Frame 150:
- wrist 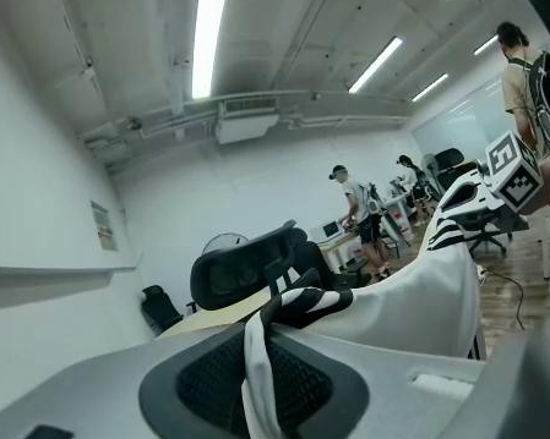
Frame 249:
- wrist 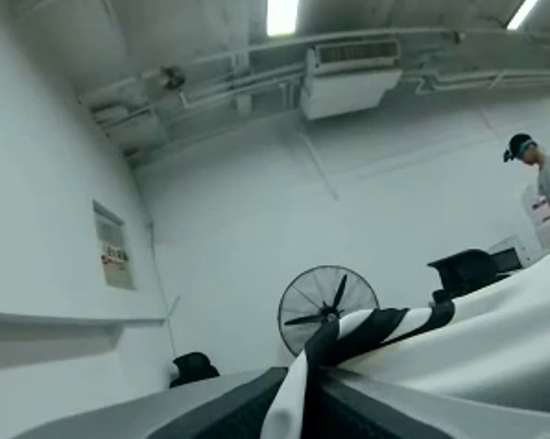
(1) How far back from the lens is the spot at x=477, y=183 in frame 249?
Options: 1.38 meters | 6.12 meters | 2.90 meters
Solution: 2.90 meters
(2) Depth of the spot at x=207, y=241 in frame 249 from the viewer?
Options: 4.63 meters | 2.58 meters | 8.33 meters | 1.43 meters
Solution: 2.58 meters
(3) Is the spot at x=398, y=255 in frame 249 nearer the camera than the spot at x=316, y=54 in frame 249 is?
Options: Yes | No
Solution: No
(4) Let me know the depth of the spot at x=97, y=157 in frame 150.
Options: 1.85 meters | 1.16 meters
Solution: 1.85 meters
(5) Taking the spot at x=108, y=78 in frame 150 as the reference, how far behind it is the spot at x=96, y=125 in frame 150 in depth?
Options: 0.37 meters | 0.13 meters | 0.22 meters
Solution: 0.22 meters
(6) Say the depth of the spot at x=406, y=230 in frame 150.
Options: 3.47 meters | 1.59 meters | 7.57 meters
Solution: 3.47 meters
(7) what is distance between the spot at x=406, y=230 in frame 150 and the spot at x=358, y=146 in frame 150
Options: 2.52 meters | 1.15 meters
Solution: 2.52 meters
